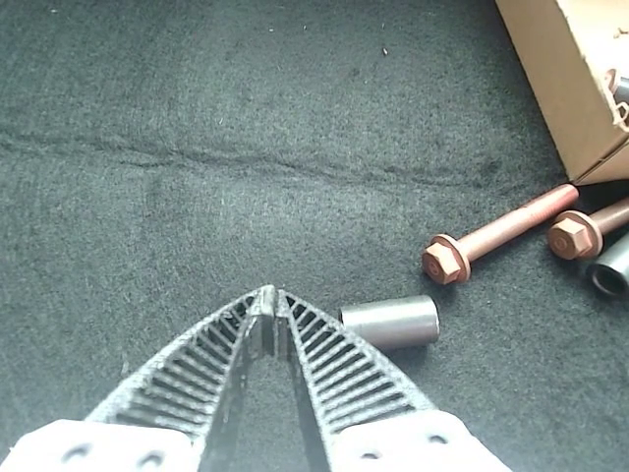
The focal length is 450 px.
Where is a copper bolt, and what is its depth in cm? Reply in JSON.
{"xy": [575, 235], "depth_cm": 16.0}
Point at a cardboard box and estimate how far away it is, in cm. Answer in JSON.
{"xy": [568, 41], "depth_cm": 18.2}
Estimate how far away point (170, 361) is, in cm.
9.5
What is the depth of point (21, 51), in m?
0.211
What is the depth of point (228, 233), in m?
0.175
